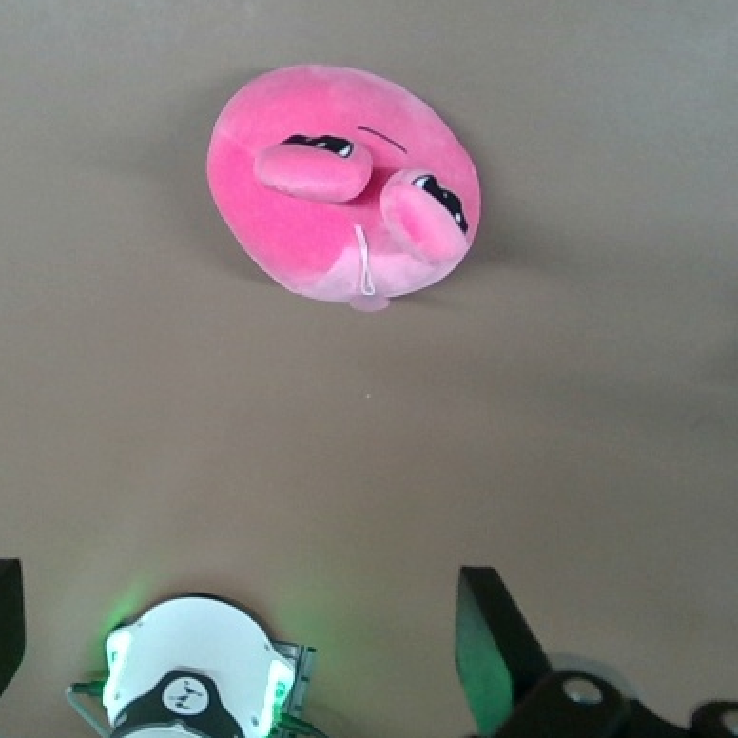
Can you estimate how wide the pink toy at pixel (343,183) actually is in centimeters? Just the number.
17.7

In this picture, how far from the camera is the pink toy at pixel (343,183) in centimeters? Just the number.
38.0

